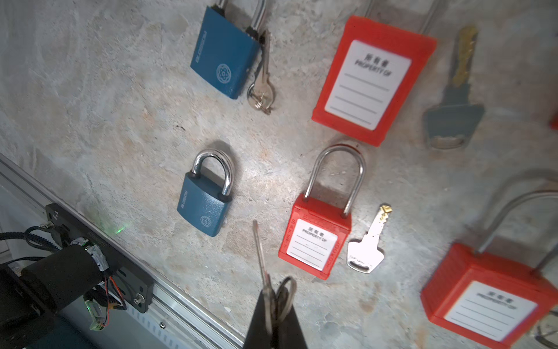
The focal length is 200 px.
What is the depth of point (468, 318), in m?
0.111
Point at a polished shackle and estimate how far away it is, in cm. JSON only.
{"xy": [340, 147], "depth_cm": 11.5}
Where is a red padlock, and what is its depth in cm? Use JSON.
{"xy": [485, 296], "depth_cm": 10.4}
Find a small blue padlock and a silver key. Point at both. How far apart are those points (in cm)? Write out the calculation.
Small blue padlock: pixel (204, 202), depth ≈ 16.4 cm
Silver key: pixel (365, 257), depth ≈ 14.3 cm
Offset in the image plane ≈ 12.9 cm
Depth offset = 16.4 − 14.3 = 2.1 cm
Straight-line distance = √(offset in the image plane² + depth offset²) = √(12.9² + 2.1²) = 13.1 cm
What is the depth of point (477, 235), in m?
0.114
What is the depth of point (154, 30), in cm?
14.7
